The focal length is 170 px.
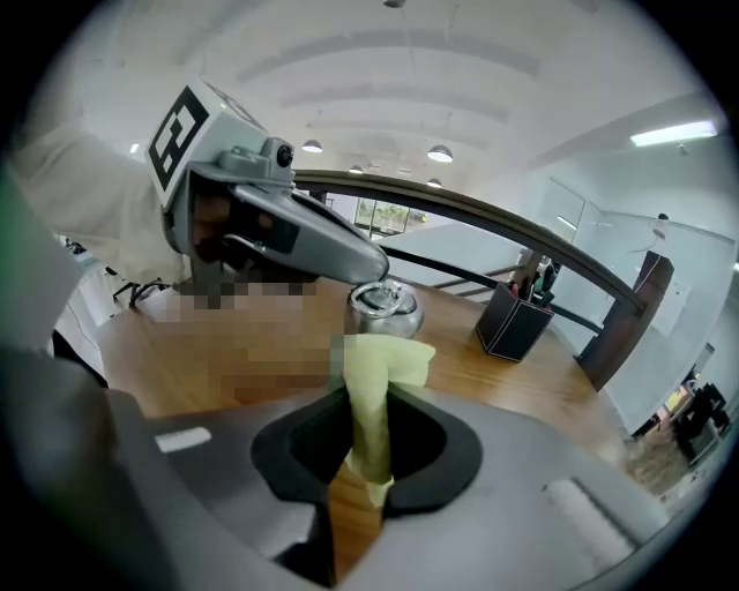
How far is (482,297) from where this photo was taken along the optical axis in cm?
202.5

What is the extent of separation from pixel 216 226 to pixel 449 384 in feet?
1.009

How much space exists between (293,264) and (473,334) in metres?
0.380

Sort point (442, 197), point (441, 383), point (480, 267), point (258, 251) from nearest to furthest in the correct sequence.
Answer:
point (258, 251) < point (441, 383) < point (442, 197) < point (480, 267)

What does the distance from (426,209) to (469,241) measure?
1782mm

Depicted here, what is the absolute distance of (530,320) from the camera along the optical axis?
23.5cm

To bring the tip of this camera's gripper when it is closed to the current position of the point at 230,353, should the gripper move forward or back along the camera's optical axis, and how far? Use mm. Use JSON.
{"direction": "forward", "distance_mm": 87}

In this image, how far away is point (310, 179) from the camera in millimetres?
589

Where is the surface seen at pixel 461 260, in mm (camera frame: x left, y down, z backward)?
(-1148, -434, -2001)

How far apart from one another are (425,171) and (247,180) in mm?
6361

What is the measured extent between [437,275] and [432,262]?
5.525 feet

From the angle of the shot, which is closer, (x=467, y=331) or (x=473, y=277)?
(x=467, y=331)

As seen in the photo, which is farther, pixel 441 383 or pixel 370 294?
pixel 441 383

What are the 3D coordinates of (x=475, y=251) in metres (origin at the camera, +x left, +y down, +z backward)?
(-1.311, -0.546, -1.929)

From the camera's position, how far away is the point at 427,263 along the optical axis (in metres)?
0.617

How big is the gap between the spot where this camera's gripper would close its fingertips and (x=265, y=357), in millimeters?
169

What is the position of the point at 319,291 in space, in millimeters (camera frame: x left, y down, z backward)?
(114, -9, -392)

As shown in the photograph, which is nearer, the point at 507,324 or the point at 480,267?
the point at 507,324

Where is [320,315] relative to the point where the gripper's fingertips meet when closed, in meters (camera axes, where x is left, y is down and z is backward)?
(0.082, -0.015, -0.207)

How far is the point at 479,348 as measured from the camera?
303 mm

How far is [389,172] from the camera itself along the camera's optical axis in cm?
529.7

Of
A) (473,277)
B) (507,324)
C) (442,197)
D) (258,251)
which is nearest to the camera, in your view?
(258,251)

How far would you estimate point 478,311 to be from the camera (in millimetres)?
451

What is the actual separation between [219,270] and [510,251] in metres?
2.582

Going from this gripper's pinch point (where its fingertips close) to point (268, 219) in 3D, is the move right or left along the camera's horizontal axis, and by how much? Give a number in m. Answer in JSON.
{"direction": "left", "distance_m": 0.052}

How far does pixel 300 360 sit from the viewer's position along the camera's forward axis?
0.717ft

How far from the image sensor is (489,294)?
1.990 metres
